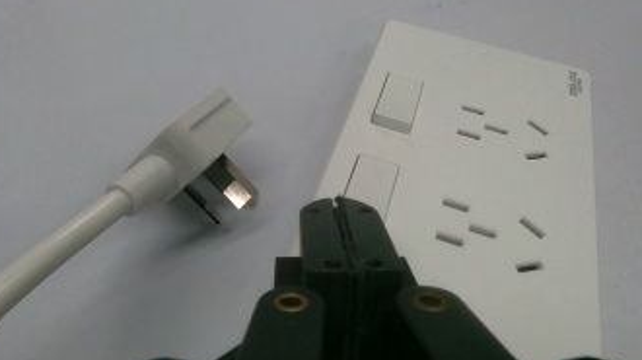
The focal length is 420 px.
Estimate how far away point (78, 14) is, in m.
0.21
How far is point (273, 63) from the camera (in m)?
0.20
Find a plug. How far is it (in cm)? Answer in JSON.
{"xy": [183, 156], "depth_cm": 12.2}
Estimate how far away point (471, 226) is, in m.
0.13
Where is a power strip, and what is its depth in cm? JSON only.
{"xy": [462, 156], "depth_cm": 14.1}
